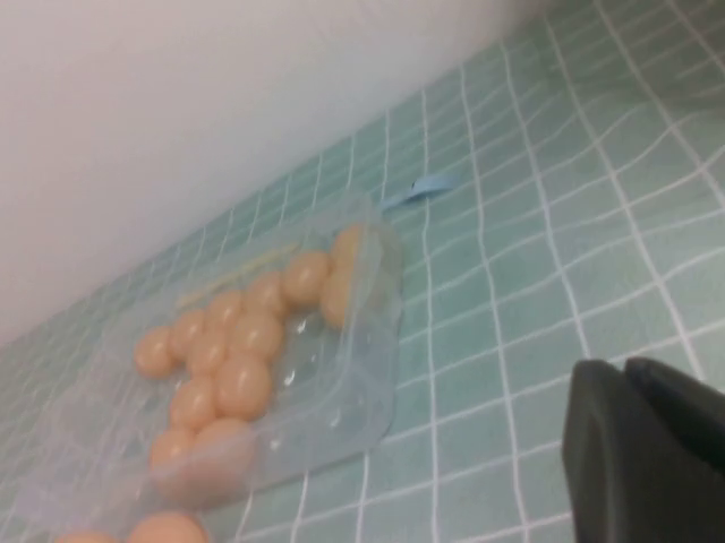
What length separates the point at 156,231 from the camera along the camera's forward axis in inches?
36.88

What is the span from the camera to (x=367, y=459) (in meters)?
0.411

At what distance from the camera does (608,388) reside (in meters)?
0.100

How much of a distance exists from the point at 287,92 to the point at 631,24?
14.70 inches

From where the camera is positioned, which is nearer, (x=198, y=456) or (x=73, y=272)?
(x=198, y=456)

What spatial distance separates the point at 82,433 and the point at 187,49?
42.4cm

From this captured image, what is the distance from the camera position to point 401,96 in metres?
0.779

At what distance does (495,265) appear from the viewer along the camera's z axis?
1.502 feet

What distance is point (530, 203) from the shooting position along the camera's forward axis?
1.583ft

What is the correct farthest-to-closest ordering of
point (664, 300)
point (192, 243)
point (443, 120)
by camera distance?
point (192, 243) > point (443, 120) > point (664, 300)

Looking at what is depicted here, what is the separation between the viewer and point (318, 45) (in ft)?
2.457

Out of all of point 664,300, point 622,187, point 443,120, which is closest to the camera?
point 664,300

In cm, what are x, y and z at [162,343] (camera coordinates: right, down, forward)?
(-17.3, 5.9, 62.3)

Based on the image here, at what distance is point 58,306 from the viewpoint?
41.17 inches

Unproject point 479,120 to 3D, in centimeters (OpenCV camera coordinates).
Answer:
(11.4, -14.4, 62.2)

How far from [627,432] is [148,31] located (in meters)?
0.764

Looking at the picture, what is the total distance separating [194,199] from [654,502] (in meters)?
0.871

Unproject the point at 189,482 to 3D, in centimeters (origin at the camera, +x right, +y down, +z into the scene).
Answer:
(-10.7, 13.4, 45.2)

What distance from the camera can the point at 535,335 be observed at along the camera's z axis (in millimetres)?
391

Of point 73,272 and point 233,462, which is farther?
point 73,272

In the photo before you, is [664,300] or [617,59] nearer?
[664,300]

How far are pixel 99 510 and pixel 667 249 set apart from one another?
410 millimetres

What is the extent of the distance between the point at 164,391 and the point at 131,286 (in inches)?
14.08
